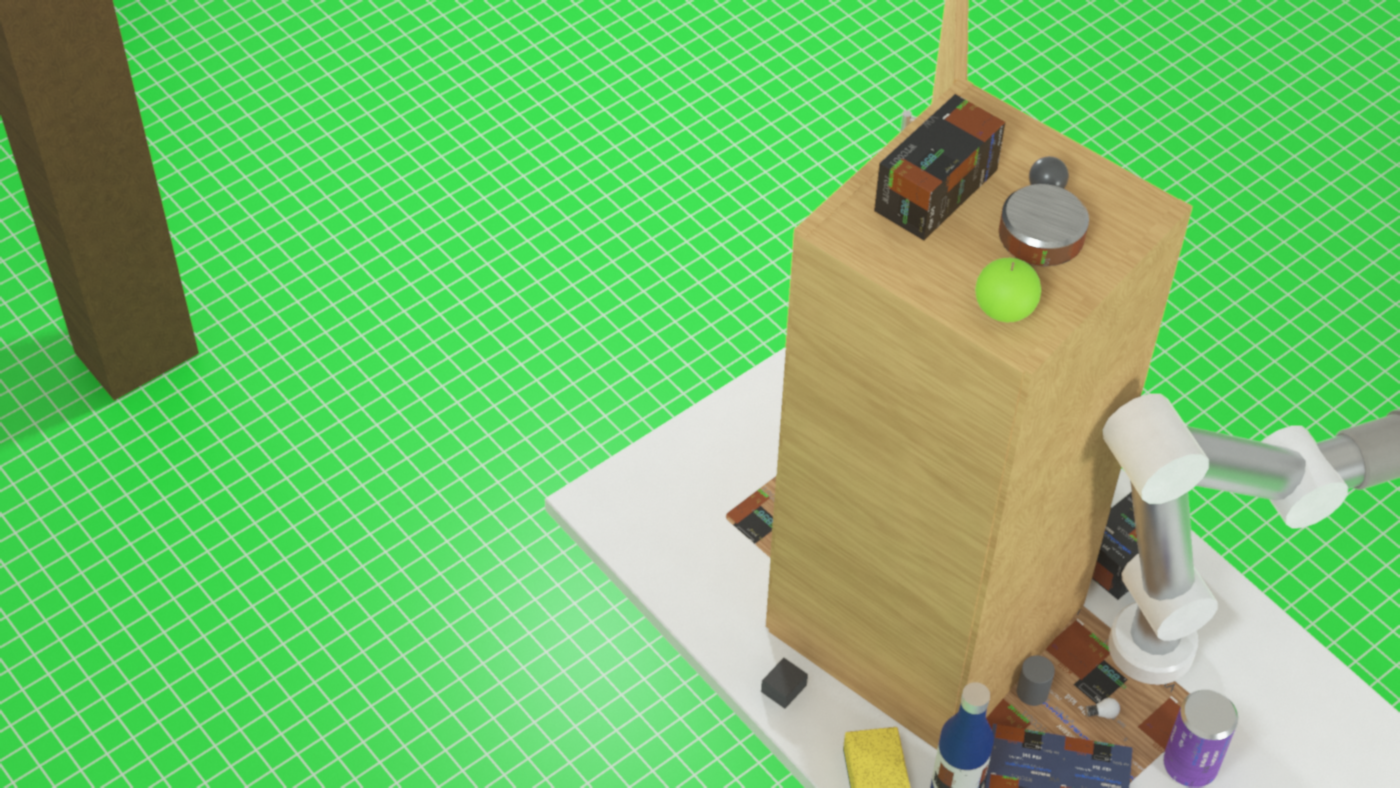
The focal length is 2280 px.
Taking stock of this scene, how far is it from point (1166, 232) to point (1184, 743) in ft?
2.237

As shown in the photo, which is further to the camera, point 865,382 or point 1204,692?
point 1204,692

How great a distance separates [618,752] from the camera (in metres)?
3.477

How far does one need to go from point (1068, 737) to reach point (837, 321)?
702 millimetres

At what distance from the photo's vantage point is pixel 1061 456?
7.843 feet

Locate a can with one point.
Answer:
(1043, 225)

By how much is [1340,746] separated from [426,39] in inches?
95.19

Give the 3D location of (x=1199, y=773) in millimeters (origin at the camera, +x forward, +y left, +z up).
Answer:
(2665, -583, -443)

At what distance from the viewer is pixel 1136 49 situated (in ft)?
14.636

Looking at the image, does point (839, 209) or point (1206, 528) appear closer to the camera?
point (839, 209)

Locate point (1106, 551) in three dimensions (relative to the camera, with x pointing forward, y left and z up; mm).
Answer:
(2824, -503, -195)

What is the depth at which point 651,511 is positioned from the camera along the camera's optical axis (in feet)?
9.619

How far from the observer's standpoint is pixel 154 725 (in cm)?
349.2

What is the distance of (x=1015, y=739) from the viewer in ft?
8.898

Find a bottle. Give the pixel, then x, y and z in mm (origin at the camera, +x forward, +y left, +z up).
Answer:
(965, 743), at (2546, -296, -390)

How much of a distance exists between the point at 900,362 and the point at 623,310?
178.8 cm

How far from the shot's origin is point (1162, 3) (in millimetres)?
4545

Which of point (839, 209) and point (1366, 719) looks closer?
point (839, 209)

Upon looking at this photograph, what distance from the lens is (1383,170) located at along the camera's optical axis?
14.004 ft
